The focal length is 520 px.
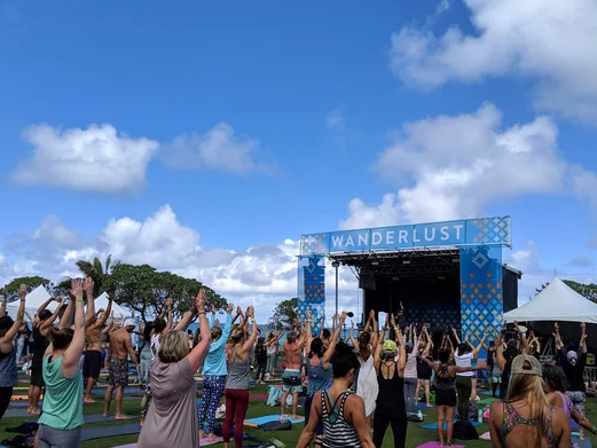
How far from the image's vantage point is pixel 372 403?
18.2 feet

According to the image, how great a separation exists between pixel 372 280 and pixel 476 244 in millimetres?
9367

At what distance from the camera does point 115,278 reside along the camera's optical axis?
130 ft

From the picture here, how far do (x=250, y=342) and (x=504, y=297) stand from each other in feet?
79.3

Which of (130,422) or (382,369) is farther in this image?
(130,422)

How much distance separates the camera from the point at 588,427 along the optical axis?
4.82 meters

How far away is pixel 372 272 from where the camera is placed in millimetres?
29202

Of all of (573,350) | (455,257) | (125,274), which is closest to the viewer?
(573,350)

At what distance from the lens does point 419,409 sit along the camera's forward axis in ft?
39.8

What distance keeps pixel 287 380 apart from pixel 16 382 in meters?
4.86

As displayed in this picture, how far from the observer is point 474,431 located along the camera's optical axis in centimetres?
895

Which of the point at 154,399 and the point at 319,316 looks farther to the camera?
the point at 319,316

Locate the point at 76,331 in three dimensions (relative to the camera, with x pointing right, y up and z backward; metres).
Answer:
(-1.68, -0.82, -3.92)

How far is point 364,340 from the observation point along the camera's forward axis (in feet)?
19.9

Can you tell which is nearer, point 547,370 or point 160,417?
point 160,417

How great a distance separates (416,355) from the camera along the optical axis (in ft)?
35.0

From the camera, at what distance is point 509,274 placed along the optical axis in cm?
2884

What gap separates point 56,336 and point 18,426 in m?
4.69

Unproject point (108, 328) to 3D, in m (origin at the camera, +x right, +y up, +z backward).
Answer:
(-3.99, -2.19, -10.87)

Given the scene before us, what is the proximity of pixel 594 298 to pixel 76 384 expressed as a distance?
50.5m

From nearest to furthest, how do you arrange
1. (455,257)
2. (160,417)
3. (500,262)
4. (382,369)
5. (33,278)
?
(160,417), (382,369), (500,262), (455,257), (33,278)

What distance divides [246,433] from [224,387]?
121 centimetres

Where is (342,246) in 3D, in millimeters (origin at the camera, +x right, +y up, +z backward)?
(2118, -1123, -25314)
